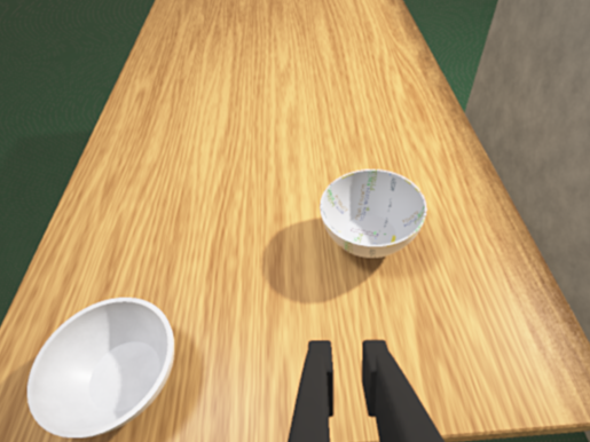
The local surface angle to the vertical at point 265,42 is 90 degrees.
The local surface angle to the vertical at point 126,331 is 40 degrees.
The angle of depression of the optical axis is 48 degrees.
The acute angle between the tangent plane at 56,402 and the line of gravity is 30 degrees.
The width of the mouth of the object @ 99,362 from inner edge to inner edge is 11.0 centimeters.
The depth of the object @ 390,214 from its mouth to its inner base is 4.8 centimeters.
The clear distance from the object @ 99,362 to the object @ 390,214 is 17.1 centimeters.
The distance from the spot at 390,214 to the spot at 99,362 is 33.5 centimeters.
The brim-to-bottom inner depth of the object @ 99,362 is 3.9 centimeters.
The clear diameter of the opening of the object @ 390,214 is 10.4 centimeters.
